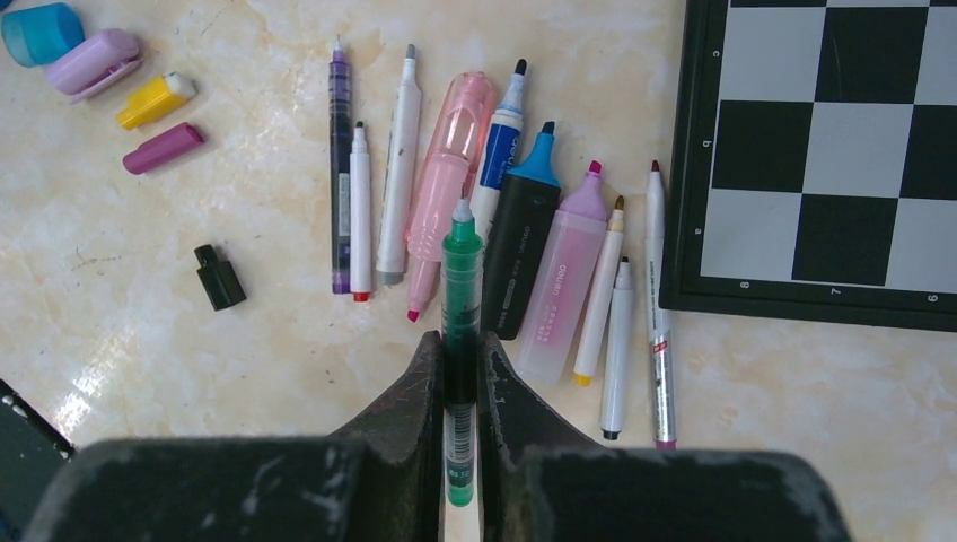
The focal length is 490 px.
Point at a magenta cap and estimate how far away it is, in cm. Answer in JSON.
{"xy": [181, 138], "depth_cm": 24.0}
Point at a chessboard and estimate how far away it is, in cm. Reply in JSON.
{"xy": [811, 206], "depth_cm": 19.5}
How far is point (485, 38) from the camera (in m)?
0.226
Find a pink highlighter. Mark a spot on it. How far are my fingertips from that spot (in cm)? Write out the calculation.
Where the fingertips would meet: at (465, 342), depth ≈ 14.9 cm
Pink highlighter: at (579, 225), depth ≈ 21.6 cm
Ahead = object depth - fingertip depth = 21.6 - 14.9 = 6.7 cm
Right of the fingertips ≈ 4.9 cm
Down from the fingertips ≈ -4.2 cm
Distance = √(ahead² + right² + down²) = √(6.7² + 4.9² + (-4.2)²) = 9.3 cm
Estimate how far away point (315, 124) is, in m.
0.241
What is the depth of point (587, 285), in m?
0.221
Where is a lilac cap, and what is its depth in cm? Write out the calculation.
Position in the image: (101, 61)
Edge pixels: (57, 88), (135, 38)
Span in the image = √((135 - 57)² + (88 - 38)²) = 93 px
True span ≈ 4.5 cm
Distance = focal length · true span / span in the image = 490 · 4.5 / 93 = 23.7 cm
